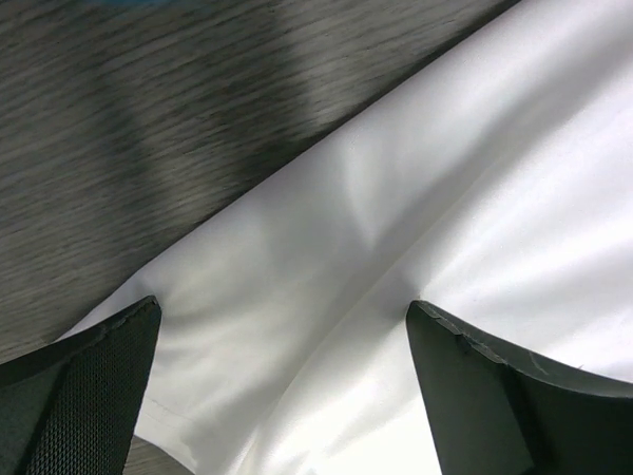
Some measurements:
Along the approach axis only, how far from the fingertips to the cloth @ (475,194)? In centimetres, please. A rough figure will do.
2
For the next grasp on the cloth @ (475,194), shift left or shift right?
right
